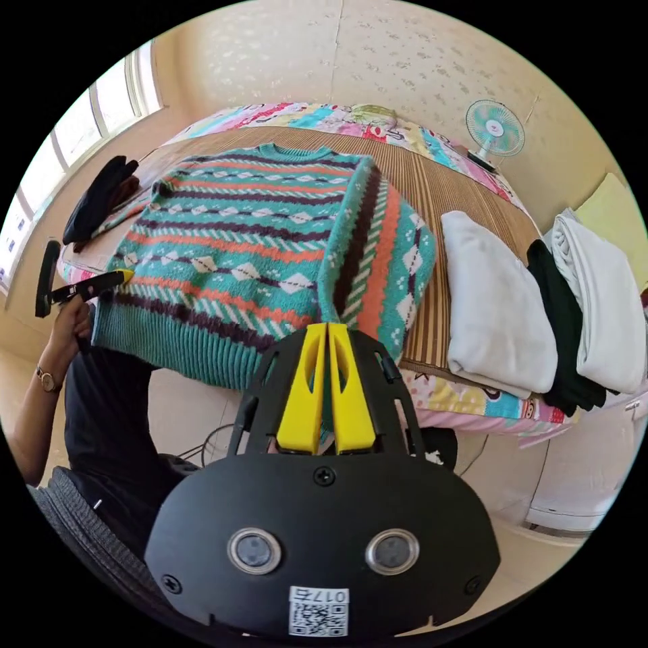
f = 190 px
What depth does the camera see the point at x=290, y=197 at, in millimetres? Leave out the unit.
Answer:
348
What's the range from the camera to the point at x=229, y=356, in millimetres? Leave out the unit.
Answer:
240
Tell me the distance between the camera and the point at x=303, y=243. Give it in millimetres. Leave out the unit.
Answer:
298
